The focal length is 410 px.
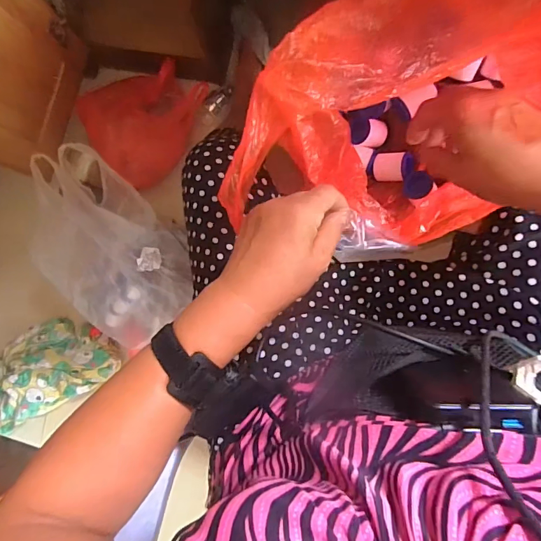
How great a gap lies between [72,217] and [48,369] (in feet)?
1.453

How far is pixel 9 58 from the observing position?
0.694 m

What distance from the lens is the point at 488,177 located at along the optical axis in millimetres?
300

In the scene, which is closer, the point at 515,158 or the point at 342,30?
the point at 515,158

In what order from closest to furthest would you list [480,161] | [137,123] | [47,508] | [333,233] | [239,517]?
[239,517] → [47,508] → [480,161] → [333,233] → [137,123]

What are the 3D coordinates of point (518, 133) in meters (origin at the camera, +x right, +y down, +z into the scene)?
(0.171, -0.095, 0.290)

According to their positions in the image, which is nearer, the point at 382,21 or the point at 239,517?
the point at 239,517

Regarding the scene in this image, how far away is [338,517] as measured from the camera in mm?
203

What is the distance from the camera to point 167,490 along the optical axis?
1.245ft

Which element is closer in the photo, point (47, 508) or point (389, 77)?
point (47, 508)

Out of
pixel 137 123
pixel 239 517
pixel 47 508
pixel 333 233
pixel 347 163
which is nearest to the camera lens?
pixel 239 517

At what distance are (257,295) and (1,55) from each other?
711 mm

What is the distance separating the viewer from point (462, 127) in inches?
12.07

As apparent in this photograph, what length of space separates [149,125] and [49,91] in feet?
0.738

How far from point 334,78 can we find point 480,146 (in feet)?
0.376

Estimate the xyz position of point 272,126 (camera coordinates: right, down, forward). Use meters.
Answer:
(0.002, -0.114, 0.321)

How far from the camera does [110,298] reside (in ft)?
2.582

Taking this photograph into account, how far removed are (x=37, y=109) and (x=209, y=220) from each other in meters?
0.597

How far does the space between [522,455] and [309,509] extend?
0.435ft

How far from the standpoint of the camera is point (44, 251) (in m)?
0.763

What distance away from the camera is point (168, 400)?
30.6 centimetres

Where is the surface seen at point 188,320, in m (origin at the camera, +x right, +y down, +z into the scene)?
(-0.064, 0.038, 0.314)

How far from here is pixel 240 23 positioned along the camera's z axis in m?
0.847
